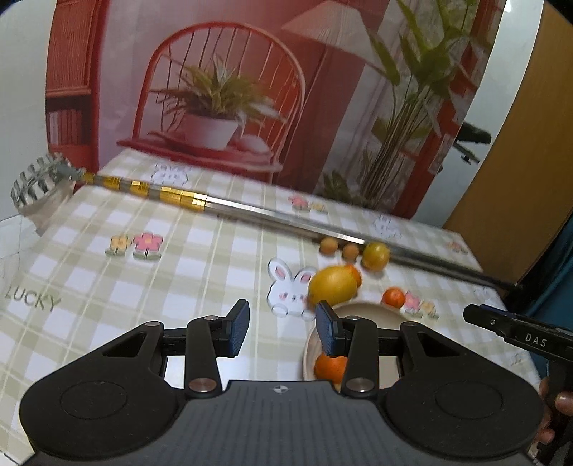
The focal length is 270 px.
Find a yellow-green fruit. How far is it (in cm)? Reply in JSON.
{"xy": [335, 285], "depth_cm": 30.4}
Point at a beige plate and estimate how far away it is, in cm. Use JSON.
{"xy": [383, 314], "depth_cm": 31.7}
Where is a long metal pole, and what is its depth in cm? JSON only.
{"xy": [307, 228], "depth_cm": 41.5}
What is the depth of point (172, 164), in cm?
49.6
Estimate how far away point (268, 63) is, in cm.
51.2
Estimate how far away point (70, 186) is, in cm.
36.9
